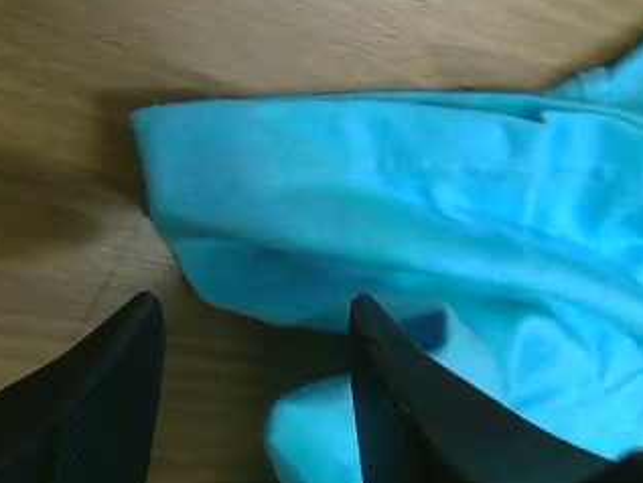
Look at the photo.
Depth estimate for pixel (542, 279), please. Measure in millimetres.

199 millimetres

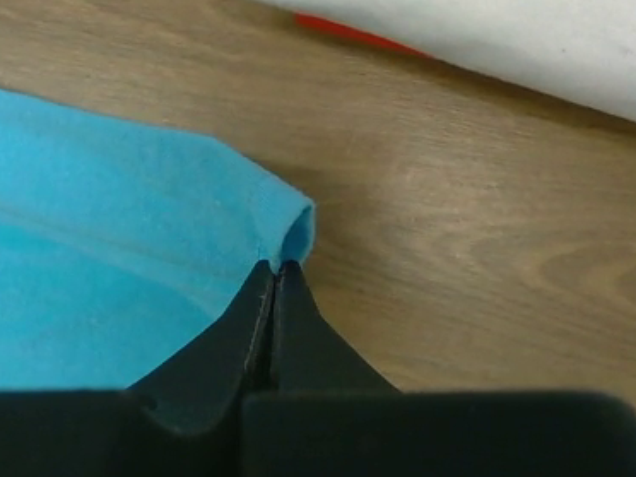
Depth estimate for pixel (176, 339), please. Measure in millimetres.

225 millimetres

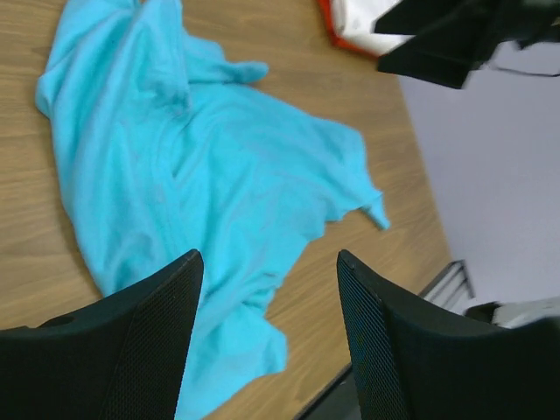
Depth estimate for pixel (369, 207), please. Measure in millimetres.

549 millimetres

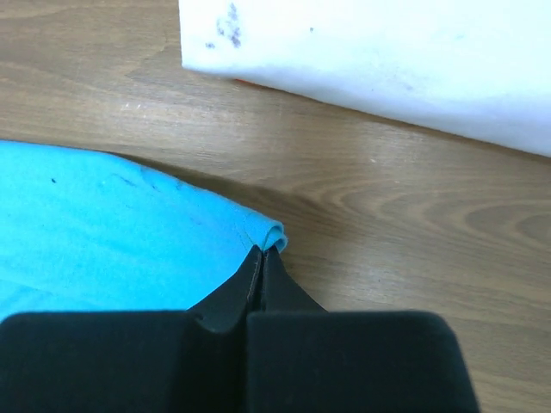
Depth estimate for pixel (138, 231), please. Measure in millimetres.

196 millimetres

